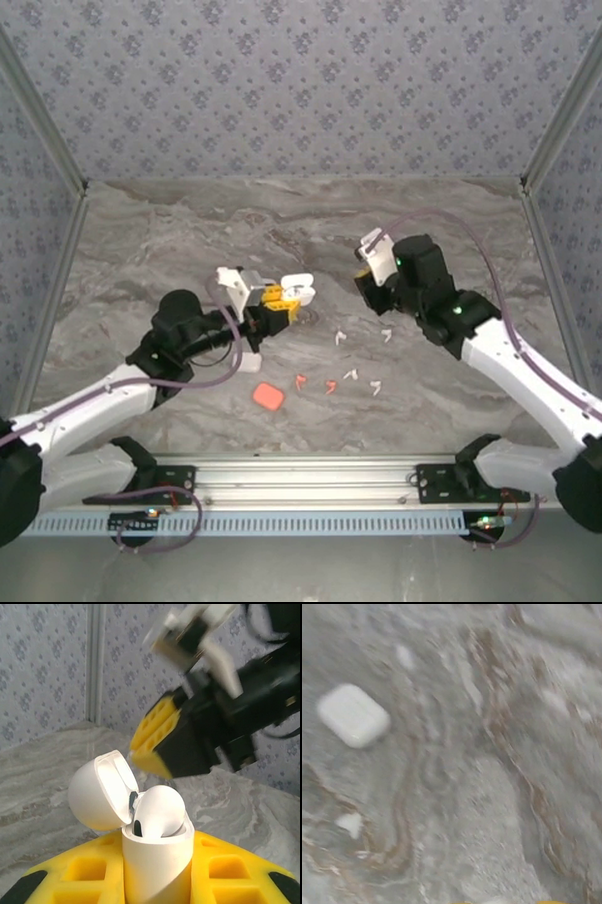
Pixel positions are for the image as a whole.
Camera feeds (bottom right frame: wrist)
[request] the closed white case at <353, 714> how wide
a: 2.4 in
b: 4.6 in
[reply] a: 2.4 in
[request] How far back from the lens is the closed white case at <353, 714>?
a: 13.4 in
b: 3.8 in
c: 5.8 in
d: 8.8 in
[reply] a: 13.4 in
